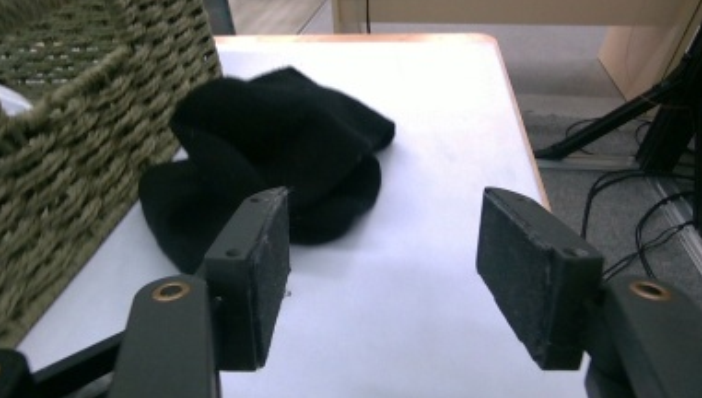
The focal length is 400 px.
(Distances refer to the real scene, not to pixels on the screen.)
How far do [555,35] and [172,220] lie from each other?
2.347 meters

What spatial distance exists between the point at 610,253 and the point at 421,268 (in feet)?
3.541

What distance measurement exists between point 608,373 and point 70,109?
0.719ft

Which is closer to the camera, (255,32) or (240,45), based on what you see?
(240,45)

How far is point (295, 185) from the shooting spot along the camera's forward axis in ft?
0.651

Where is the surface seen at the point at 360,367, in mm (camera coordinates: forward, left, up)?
(153, -4, -64)

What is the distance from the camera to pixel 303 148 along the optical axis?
202 millimetres

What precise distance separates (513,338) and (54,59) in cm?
39.0

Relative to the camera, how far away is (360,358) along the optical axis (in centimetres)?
15.5

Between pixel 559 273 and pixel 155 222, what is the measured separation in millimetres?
188

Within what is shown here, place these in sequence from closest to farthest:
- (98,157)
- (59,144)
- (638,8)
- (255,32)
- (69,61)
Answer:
(59,144) < (98,157) < (69,61) < (638,8) < (255,32)

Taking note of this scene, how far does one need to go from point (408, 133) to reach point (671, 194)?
1.254 meters

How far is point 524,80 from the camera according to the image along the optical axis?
173.7 cm

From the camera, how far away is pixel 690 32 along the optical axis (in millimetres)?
1281

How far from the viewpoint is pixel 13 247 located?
16.2 cm

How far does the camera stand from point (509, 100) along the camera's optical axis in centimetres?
29.0

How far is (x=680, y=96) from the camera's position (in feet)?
3.466

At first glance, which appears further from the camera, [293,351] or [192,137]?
[192,137]

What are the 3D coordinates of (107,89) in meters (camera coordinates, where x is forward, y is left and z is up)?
(0.203, 0.124, 0.056)

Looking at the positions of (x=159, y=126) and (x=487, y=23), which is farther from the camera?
(x=487, y=23)

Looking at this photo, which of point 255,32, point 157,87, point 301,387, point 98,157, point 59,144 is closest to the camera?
point 301,387

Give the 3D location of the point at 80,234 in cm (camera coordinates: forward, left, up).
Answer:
(19.3, 13.1, -1.7)

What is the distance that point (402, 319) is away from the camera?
16.6 cm
